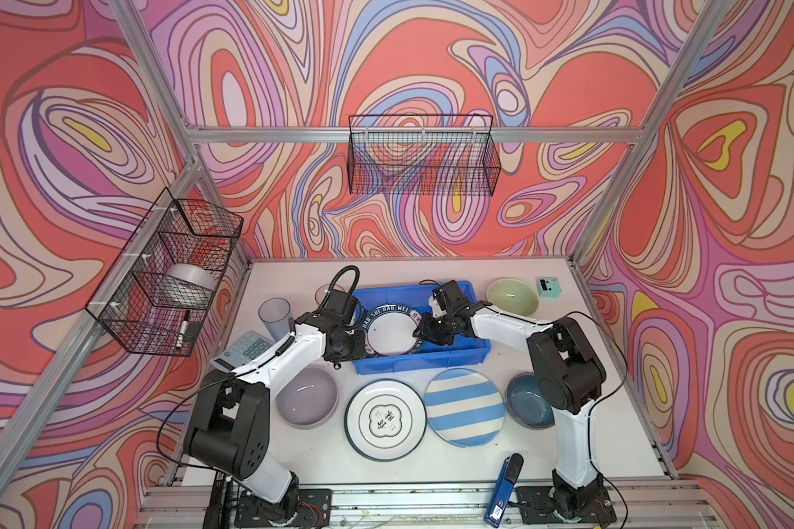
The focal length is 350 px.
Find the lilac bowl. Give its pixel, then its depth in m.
(310, 400), 0.869 m
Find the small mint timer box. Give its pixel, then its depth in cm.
(549, 287), 113.5 cm
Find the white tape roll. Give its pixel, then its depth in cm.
(183, 284), 70.7 cm
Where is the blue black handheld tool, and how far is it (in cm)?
(495, 514), 71.1 cm
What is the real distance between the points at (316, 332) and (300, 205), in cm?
63.2
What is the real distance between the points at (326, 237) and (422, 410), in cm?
67.3
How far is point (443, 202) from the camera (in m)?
1.129
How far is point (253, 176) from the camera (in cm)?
103.0
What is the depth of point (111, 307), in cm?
63.3
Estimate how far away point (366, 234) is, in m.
1.214
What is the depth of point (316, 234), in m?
1.198
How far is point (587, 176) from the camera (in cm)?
105.5
